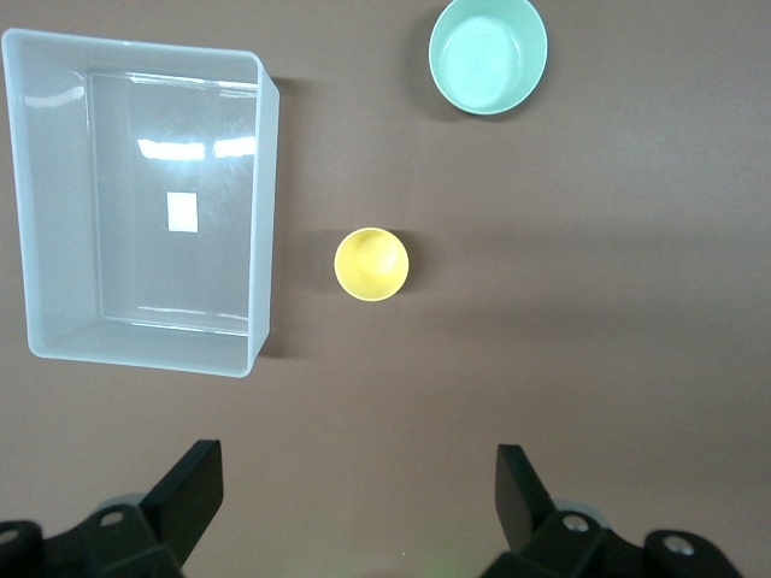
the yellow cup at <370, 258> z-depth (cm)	55.5
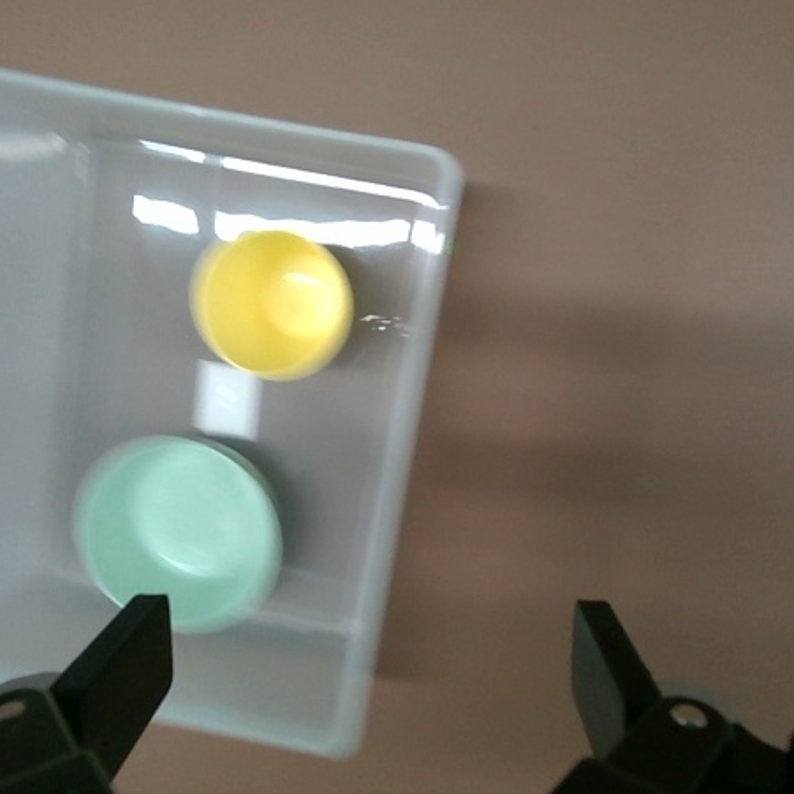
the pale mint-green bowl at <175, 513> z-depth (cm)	45.2
